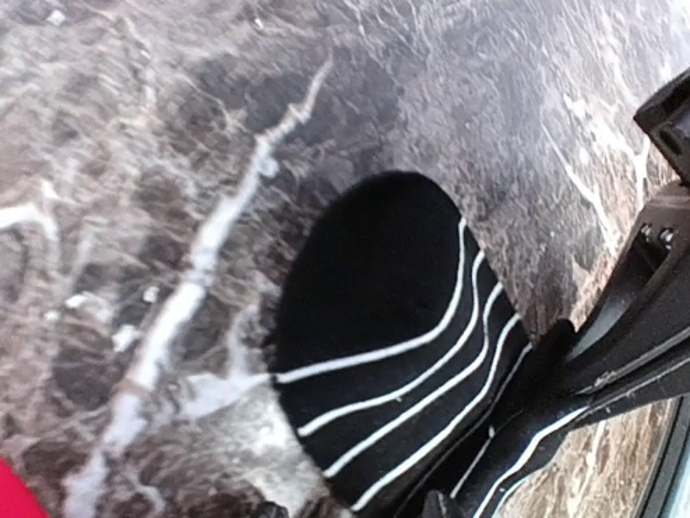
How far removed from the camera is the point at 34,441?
0.073 metres

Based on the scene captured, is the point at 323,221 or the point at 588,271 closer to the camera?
the point at 323,221

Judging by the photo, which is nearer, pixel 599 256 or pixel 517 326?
pixel 517 326

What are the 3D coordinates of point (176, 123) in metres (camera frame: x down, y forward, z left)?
(-0.029, 0.097, 0.036)

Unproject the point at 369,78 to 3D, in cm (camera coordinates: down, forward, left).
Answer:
(-5.0, 12.8, -0.7)

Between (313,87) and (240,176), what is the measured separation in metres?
0.033

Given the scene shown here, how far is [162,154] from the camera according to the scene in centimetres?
9.5

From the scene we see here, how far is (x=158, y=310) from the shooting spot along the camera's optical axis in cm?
9.0

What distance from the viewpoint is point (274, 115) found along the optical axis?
0.110 metres

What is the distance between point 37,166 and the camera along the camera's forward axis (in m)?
0.080

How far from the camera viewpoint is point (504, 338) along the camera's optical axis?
13.7 cm

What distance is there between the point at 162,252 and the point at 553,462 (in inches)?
5.85

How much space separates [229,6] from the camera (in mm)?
107

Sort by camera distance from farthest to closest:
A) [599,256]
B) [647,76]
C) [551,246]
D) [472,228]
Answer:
1. [647,76]
2. [599,256]
3. [551,246]
4. [472,228]

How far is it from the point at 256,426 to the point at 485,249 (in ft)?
0.285

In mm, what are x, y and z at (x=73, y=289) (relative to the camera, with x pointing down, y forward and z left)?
(6, 81, 52)

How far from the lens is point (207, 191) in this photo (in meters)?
0.099

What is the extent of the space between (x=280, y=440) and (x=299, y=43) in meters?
0.098

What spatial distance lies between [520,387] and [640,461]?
132 mm

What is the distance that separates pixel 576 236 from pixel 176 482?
16.4cm

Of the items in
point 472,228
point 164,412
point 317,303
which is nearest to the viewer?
point 164,412

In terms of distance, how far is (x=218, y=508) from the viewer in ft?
0.296

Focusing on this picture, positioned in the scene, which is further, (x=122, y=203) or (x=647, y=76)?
(x=647, y=76)
